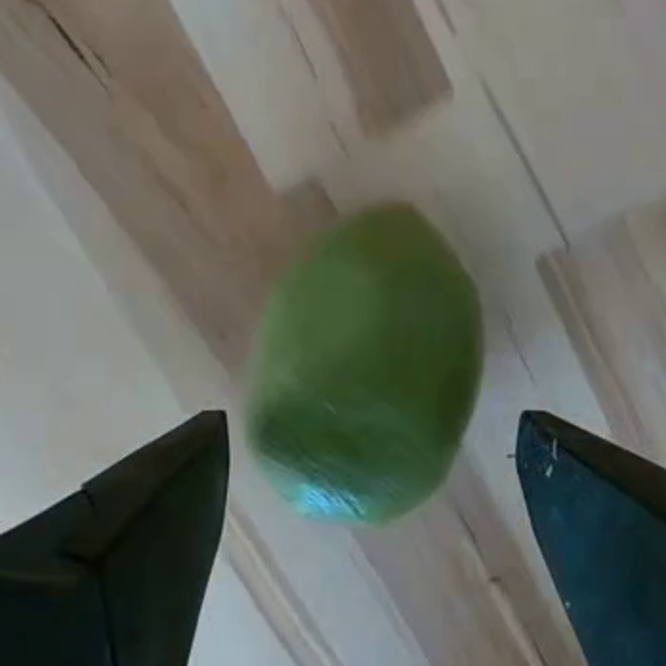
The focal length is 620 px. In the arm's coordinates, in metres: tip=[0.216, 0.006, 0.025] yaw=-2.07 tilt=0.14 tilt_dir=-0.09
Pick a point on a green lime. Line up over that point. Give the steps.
Green lime: pixel (365, 374)
Spot straight below the gripper: (381, 443)
Error right in the image ~ -0.004 m
Error up in the image ~ 0.013 m
Image right, in the arm's axes = (cos(yaw), sin(yaw)) = (cos(-2.07), sin(-2.07)) = (-0.479, -0.878)
Image up, in the arm's axes = (-sin(yaw), cos(yaw)) = (0.878, -0.479)
Move = error right * image right + error up * image up = -0.004 * (-0.479, -0.878) + 0.013 * (0.878, -0.479) = (0.013, -0.003) m
Goal = tip + move = (0.216, 0.006) + (0.013, -0.003) = (0.229, 0.003) m
Length of the move = sqrt(0.013**2 + (-0.003)**2) = 0.013 m
Lined up before the move (within 0.02 m)? 0.013 < 0.02, so yes
